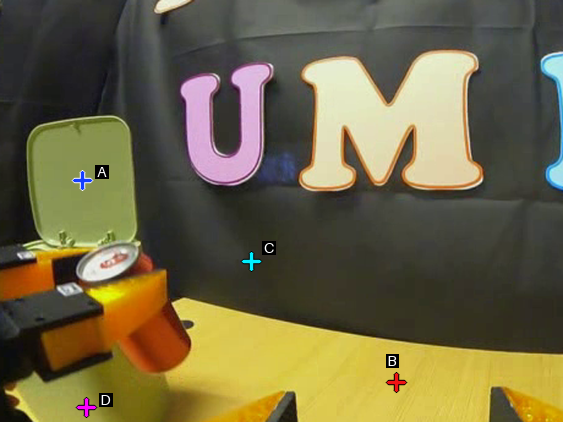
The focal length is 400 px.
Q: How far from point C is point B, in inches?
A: It comes to 17.6 inches.
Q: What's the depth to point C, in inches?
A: The camera is 35.5 inches from point C.
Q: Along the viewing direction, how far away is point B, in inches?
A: Approximately 22.8 inches.
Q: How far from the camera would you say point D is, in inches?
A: It's about 13.9 inches away.
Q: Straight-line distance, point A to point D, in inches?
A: 12.8 inches or so.
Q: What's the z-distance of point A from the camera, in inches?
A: Maybe 20.2 inches.
